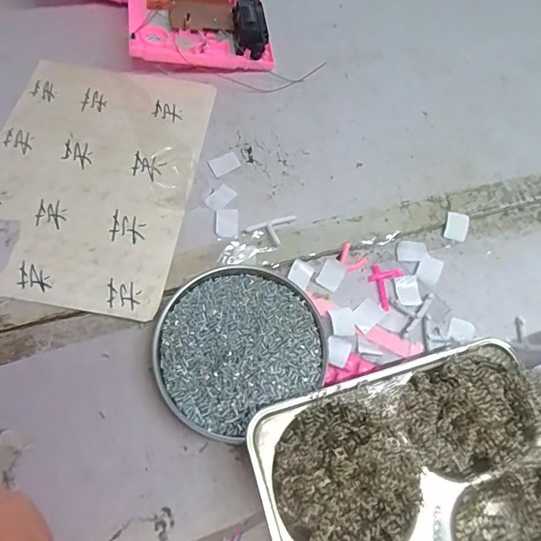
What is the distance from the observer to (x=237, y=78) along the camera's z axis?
50.0 cm

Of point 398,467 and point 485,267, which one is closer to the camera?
point 398,467

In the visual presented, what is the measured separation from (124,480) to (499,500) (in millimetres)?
278

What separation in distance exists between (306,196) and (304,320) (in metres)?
0.130

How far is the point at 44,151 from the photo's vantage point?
446 mm

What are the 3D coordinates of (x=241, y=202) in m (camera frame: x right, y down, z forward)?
(-0.029, -0.067, 0.436)

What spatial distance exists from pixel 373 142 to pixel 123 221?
0.271 m

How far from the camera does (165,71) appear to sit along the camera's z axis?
49.3cm

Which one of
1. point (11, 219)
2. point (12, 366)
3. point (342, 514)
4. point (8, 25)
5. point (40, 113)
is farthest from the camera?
point (8, 25)

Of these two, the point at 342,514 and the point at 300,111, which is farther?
the point at 300,111

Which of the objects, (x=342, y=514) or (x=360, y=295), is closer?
(x=342, y=514)

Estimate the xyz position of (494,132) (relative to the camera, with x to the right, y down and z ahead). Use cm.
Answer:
(24.5, -15.2, 49.8)

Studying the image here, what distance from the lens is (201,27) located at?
50.0 cm

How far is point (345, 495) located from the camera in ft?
1.053

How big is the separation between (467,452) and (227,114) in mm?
375

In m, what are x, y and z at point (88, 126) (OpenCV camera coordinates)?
(-0.195, -0.154, 0.463)

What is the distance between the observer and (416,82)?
1.711ft

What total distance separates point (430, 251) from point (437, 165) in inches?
3.94

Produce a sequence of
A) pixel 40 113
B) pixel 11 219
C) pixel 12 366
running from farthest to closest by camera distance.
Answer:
pixel 40 113, pixel 11 219, pixel 12 366

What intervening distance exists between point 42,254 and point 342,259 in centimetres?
27.4

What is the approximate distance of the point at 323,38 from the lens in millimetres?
538

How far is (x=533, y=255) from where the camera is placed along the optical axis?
44.6 cm

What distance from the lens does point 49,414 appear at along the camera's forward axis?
0.359m
